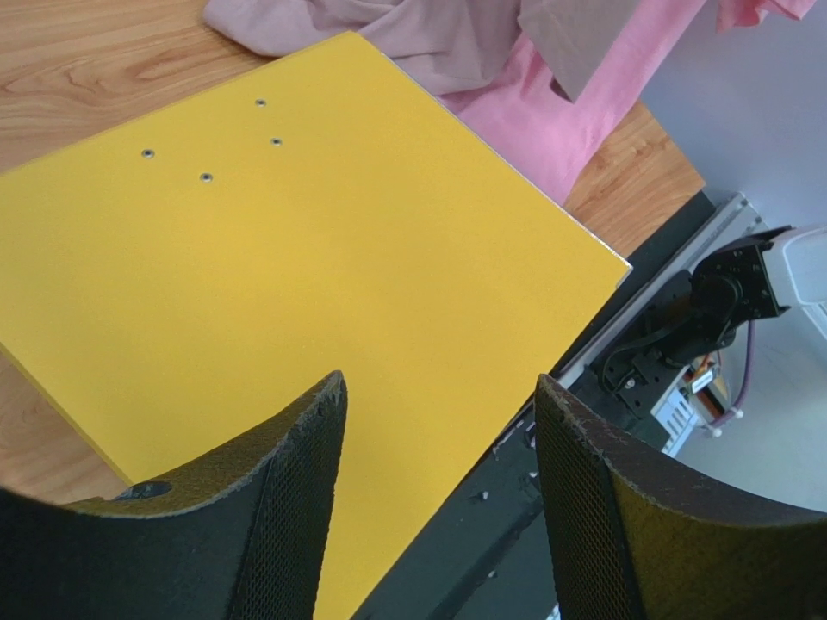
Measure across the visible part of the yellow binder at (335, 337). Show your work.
Actual size ≈ 27.9 cm
Edge pixels: (99, 135), (477, 458)
Size in the image = √((477 - 99)² + (458 - 135)²) = 497 px
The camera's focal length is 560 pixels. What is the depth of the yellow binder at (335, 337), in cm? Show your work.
Depth = focal length · actual size / size in the image = 560 · 27.9 / 497 = 31.4 cm
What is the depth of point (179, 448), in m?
0.254
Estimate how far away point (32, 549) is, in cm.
4.0
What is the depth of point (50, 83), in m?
0.394
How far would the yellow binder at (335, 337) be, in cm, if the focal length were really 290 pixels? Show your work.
Depth = focal length · actual size / size in the image = 290 · 27.9 / 497 = 16.3 cm
